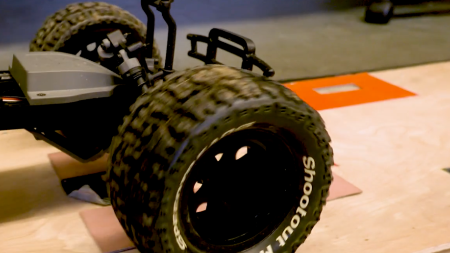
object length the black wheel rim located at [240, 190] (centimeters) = 8
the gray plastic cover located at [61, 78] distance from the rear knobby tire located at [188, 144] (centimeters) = 11
